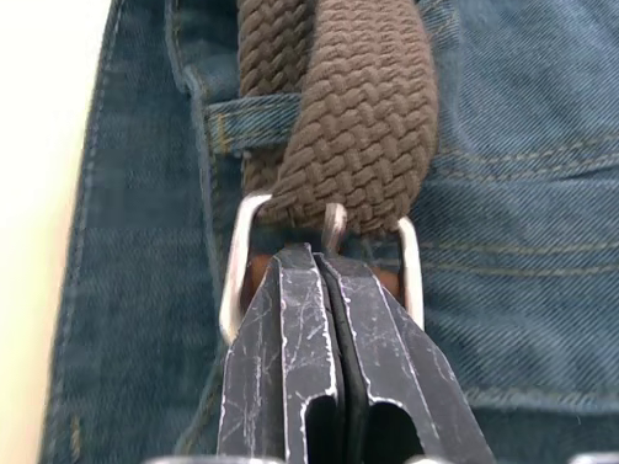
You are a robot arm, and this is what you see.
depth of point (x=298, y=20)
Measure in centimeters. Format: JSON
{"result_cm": 11.4}
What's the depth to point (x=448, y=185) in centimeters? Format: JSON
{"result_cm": 12.3}
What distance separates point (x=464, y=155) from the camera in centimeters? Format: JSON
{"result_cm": 12.8}
